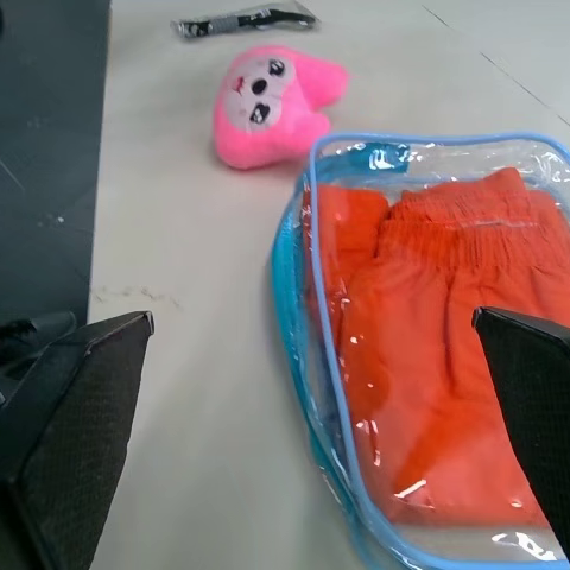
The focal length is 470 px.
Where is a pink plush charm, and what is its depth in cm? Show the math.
Location: (274, 88)
Edges: (256, 167), (294, 52)
Size in the image = sqrt((294 - 256)**2 + (167 - 52)**2) = 121 px
True size ~ 8.4 cm
Distance = focal length * true size / size in the image = 470 * 8.4 / 121 = 32.6 cm
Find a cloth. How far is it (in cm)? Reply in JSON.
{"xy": [412, 266], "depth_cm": 24.8}
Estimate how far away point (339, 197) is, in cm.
27.0
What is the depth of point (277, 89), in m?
0.311
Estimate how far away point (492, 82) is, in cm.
44.5
